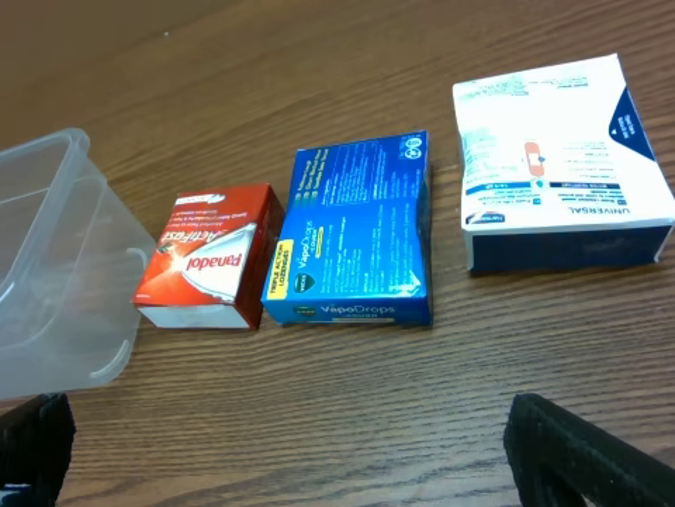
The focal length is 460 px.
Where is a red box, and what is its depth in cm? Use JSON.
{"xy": [207, 269], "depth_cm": 25.8}
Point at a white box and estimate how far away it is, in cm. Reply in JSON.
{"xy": [570, 206], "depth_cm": 18.8}
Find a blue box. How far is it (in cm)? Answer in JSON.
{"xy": [350, 261], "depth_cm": 22.4}
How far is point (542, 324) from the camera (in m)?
0.203
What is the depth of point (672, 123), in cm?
23.9
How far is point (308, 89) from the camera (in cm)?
38.4
